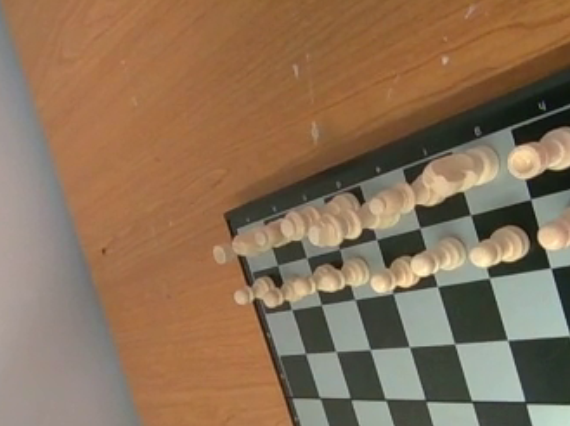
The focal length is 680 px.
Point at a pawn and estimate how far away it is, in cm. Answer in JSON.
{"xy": [508, 245], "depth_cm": 30.0}
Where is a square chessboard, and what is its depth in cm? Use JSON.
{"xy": [527, 395], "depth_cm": 32.7}
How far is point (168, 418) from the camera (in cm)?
73.2
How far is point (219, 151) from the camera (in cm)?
50.1
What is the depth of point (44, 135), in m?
0.814
